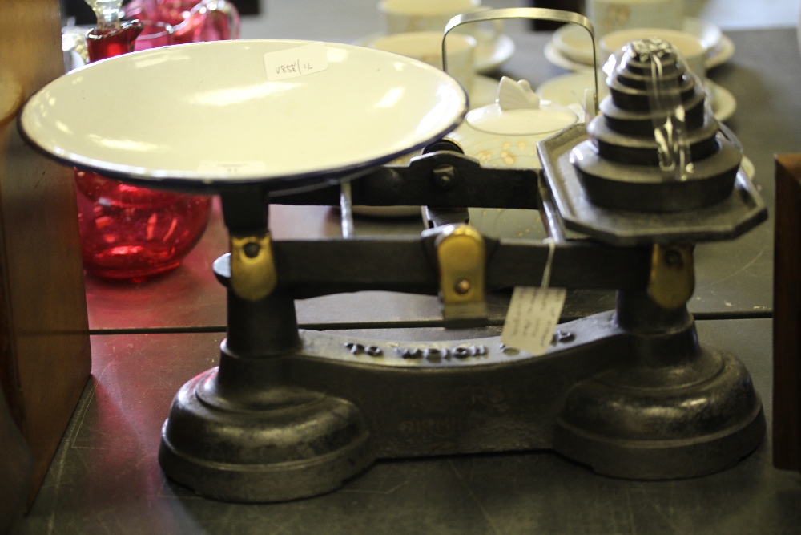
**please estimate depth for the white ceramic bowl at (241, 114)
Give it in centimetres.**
94.7

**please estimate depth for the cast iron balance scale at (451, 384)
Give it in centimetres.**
89.9

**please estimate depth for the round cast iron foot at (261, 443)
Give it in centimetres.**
87.4

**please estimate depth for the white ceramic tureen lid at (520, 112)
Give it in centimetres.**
106.8

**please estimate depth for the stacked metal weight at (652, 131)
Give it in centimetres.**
84.7

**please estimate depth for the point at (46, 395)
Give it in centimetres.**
93.2

